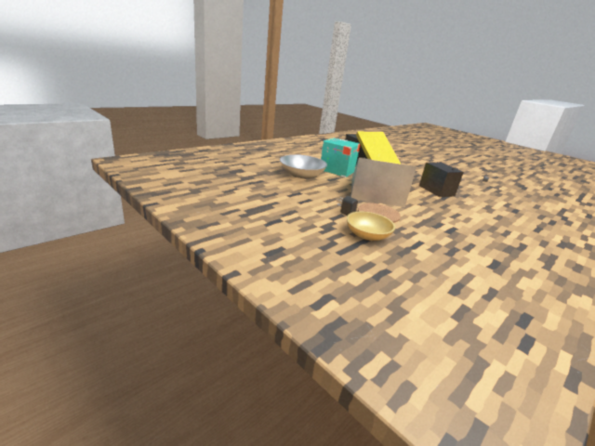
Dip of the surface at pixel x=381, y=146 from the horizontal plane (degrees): 32°
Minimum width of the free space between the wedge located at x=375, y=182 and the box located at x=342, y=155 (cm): 1.0 centimeters
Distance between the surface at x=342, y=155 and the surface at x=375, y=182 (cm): 16.9 centimeters
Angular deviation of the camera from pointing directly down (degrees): 63°
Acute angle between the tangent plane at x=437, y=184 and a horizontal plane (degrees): 90°
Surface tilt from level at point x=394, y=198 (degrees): 90°
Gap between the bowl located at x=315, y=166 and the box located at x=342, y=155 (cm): 1.0 centimeters
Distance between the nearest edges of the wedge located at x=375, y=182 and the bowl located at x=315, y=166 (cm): 6.9 centimeters
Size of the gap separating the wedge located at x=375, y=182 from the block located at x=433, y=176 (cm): 5.8 centimeters
